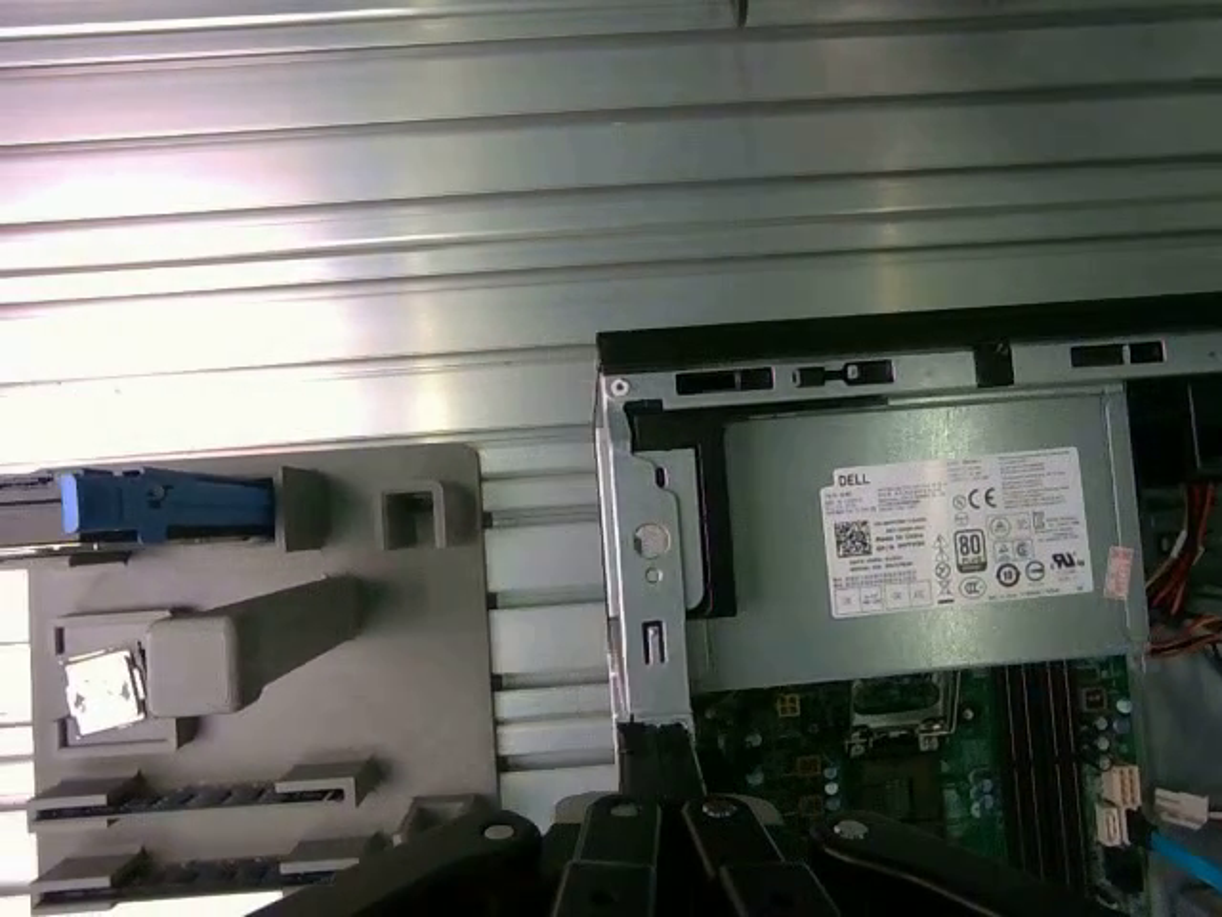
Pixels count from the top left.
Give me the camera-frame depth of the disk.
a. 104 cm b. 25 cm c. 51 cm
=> b.
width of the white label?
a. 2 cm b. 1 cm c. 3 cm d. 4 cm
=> d.
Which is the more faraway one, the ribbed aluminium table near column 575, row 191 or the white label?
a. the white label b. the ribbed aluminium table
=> b.
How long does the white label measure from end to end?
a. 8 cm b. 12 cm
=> a.
